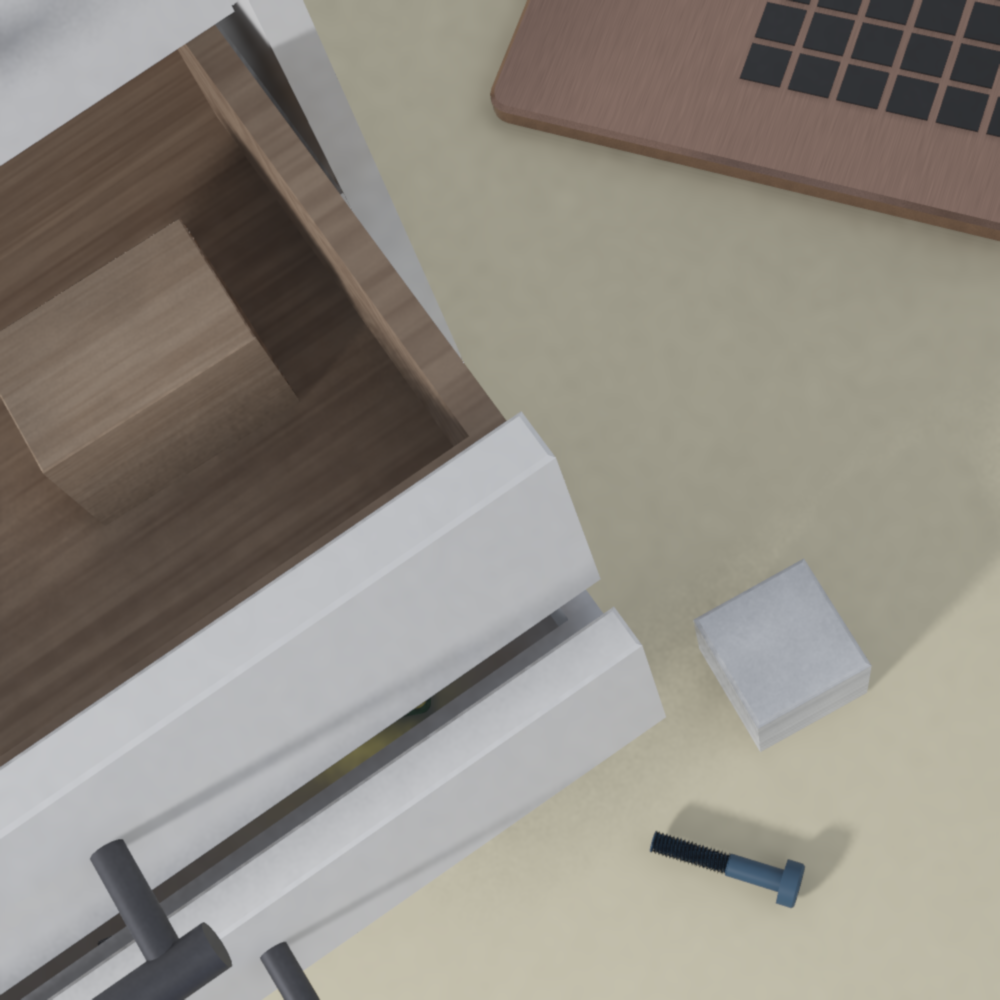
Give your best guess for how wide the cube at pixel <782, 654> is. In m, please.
0.045 m
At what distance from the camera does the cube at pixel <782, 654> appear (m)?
0.567 m
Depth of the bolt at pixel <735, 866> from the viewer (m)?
0.577 m
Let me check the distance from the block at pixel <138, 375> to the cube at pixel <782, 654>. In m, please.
0.253 m
